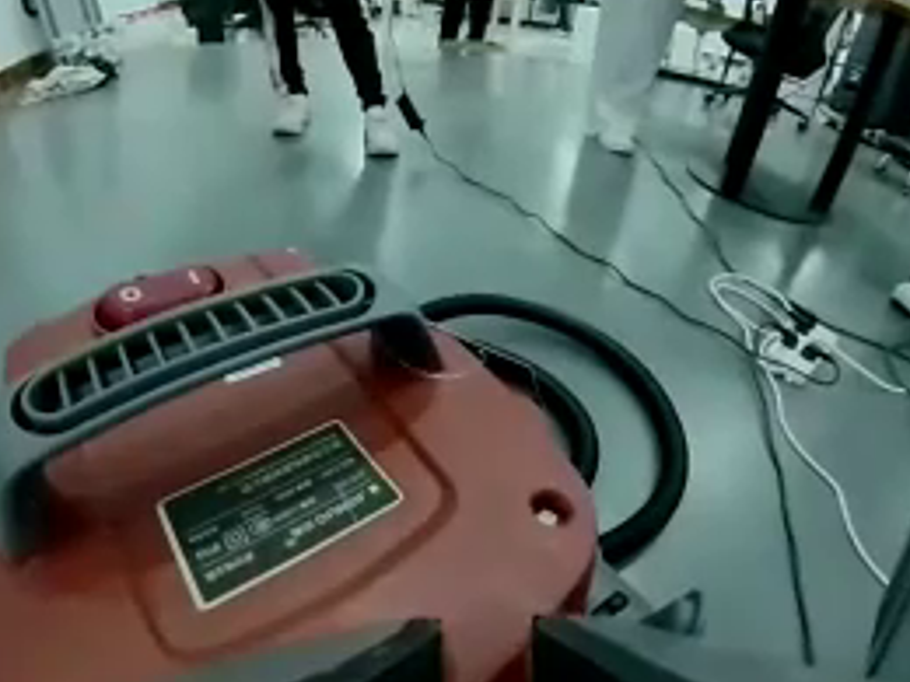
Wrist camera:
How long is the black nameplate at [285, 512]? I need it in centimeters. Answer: 6.2 centimeters
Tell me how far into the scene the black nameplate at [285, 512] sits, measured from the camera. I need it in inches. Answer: 5.5 inches
